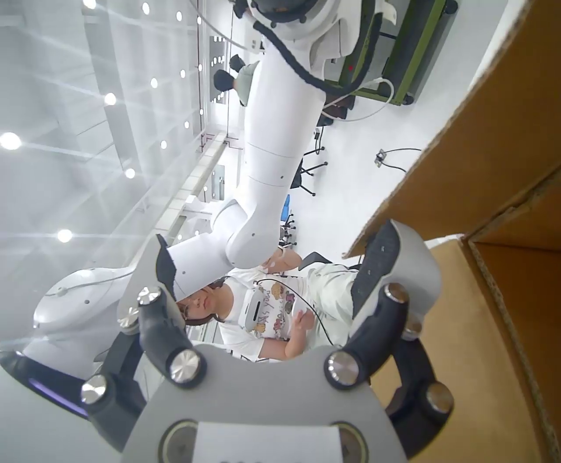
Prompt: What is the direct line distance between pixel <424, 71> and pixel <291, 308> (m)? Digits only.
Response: 1.523

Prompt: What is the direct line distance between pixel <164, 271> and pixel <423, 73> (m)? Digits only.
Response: 1.679

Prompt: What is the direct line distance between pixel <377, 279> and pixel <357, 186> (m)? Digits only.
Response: 2.026

